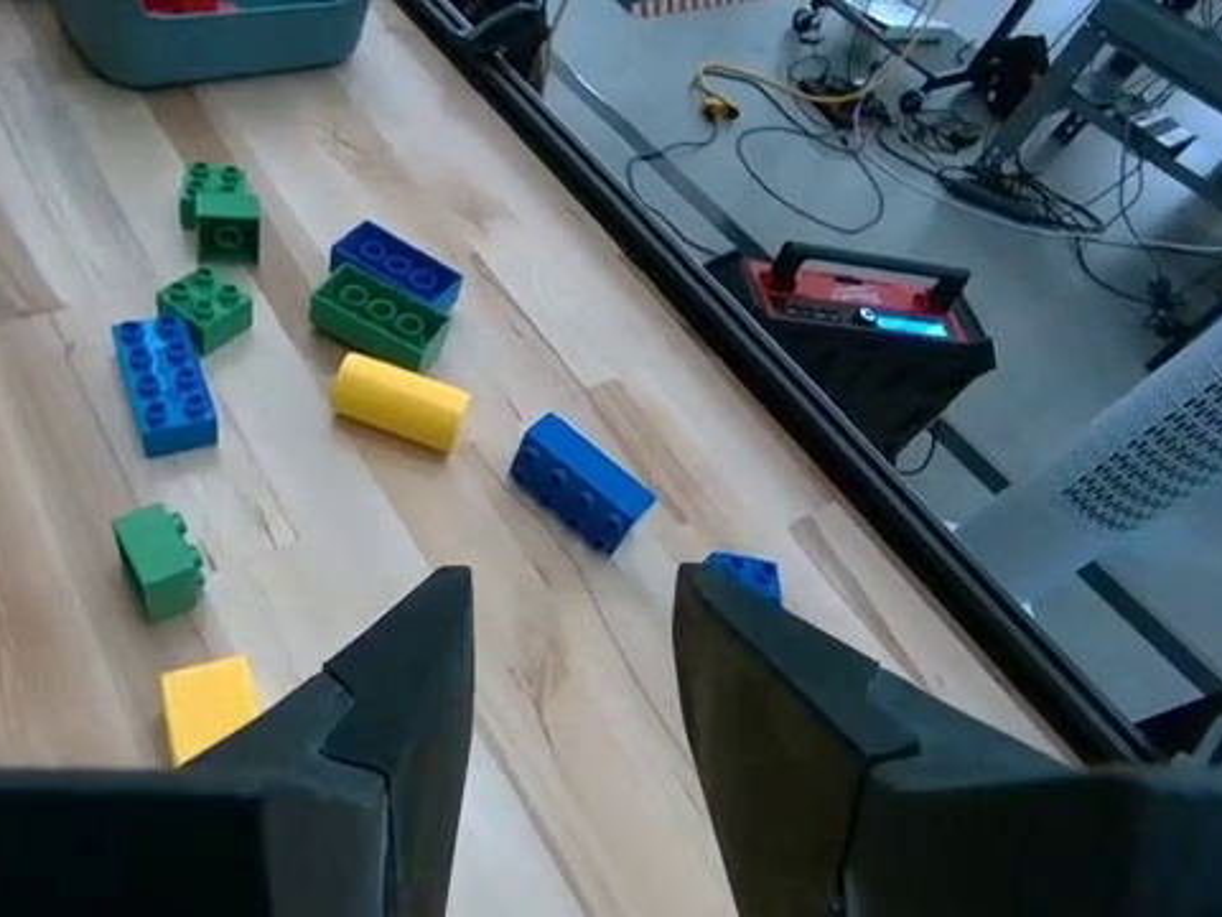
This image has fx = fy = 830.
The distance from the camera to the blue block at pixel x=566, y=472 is 37.4 centimeters.
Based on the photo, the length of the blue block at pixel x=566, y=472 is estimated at 6.2 centimeters.
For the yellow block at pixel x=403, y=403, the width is 2.9 centimeters.
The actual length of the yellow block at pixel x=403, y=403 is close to 6.0 centimeters.
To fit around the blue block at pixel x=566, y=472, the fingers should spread 3.6 centimeters.
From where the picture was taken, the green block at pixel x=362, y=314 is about 42.1 centimeters away.
